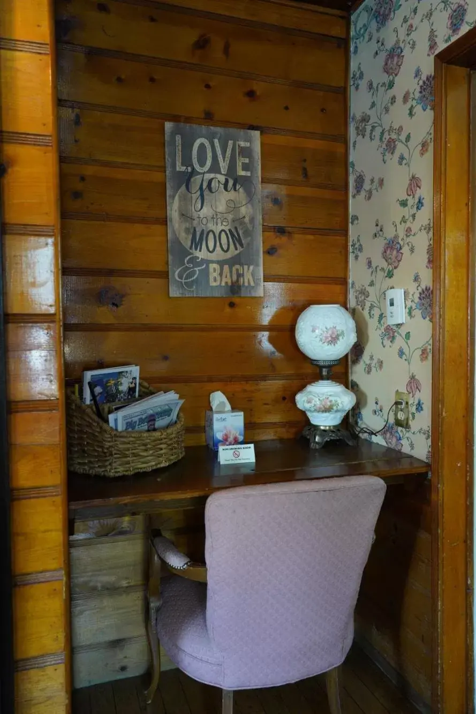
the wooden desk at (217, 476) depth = 2.05 m
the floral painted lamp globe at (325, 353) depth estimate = 2.34 m
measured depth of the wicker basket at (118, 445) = 2.01 m
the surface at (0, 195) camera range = 1.64 m
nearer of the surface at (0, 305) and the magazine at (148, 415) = the surface at (0, 305)
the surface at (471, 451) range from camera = 2.10 m
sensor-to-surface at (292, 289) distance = 2.53 m
